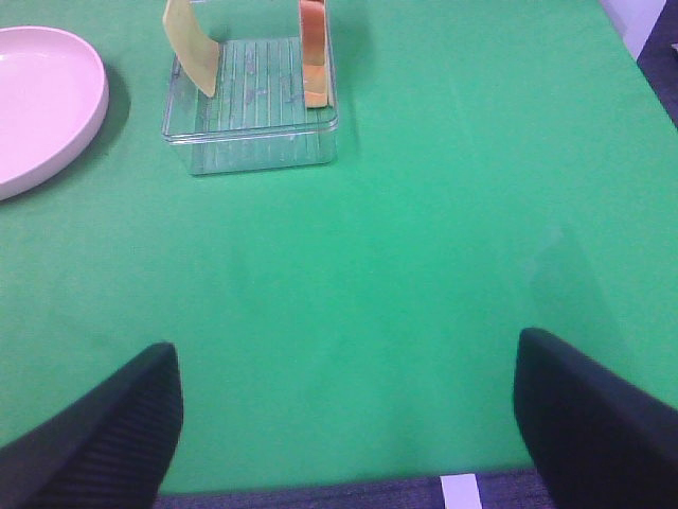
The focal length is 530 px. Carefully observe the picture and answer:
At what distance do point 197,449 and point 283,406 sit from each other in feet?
0.181

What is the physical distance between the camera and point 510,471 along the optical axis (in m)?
0.303

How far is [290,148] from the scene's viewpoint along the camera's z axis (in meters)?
0.416

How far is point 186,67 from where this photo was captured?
45.3 centimetres

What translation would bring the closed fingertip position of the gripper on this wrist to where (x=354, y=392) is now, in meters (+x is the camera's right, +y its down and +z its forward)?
(0.009, 0.067, 0.210)

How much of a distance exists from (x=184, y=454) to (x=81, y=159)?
10.57 inches

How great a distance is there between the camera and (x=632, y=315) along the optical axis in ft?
1.147

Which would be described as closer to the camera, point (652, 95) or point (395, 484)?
point (395, 484)

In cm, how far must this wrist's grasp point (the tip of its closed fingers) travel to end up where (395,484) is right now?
21.5

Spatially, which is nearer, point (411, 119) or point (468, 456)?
point (468, 456)

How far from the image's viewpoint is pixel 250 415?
0.327m

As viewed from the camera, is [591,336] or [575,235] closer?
[591,336]

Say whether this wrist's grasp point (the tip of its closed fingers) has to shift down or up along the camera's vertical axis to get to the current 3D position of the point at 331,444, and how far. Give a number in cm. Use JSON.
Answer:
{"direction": "down", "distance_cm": 9.3}

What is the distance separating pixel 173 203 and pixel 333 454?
22.8 cm

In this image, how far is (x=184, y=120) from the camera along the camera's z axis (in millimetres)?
445

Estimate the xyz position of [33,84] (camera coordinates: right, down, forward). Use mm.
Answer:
(-279, -137, 487)

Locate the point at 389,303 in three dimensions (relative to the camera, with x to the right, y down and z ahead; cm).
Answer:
(3.4, 4.7, 36.3)

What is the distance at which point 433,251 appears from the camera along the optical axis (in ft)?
1.261

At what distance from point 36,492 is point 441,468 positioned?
277 mm

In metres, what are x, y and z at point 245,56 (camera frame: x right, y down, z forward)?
(-0.092, -0.174, 0.520)

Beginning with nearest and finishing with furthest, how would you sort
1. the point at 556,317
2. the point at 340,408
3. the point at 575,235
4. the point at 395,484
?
the point at 395,484 < the point at 340,408 < the point at 556,317 < the point at 575,235

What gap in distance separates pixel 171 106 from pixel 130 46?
0.535ft

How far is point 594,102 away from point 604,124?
27 millimetres

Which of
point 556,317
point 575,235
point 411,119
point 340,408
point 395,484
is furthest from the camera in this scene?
point 411,119

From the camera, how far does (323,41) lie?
416 millimetres

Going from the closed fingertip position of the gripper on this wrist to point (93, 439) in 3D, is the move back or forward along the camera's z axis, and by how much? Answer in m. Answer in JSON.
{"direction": "back", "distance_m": 0.041}

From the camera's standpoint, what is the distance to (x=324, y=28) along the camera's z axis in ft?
1.334
